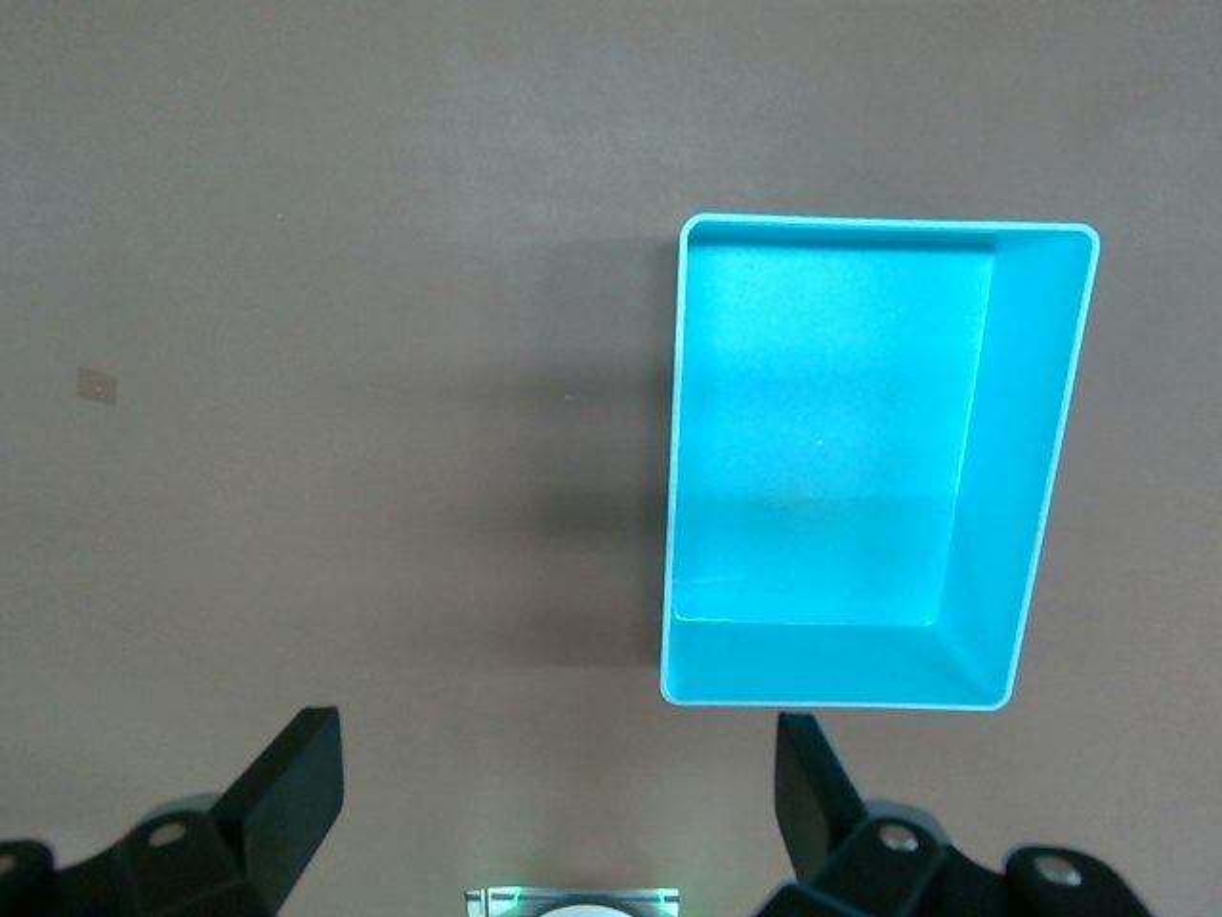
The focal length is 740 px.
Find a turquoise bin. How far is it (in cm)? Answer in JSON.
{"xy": [875, 367], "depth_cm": 54.0}
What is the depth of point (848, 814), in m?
0.114
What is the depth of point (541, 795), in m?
0.650
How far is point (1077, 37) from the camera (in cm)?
47.7
